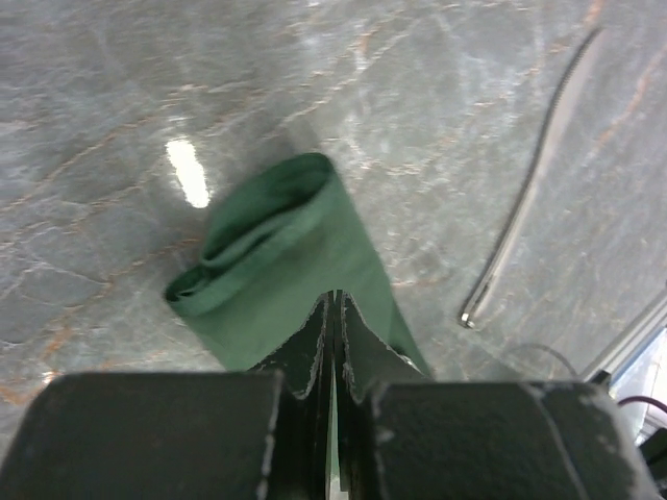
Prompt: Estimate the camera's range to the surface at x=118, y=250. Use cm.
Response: About 14.3 centimetres.

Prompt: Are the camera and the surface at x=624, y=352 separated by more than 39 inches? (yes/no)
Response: No.

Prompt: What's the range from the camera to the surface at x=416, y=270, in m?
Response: Looks like 0.239 metres.

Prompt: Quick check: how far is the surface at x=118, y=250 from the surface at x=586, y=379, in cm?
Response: The distance is about 52.3 centimetres.

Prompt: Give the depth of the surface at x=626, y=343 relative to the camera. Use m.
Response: 0.527 metres, roughly.

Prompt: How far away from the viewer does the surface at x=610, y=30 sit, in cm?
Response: It's about 28.4 centimetres away.

